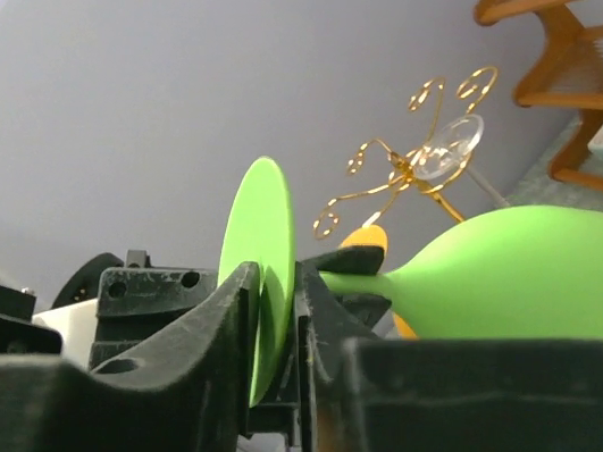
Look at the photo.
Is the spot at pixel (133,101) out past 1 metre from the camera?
no
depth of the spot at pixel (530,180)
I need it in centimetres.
87.7 centimetres
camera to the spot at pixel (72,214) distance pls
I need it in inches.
32.7 inches
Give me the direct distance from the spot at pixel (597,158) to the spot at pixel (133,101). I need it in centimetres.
74.7 centimetres
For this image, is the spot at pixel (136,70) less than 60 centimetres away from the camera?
no
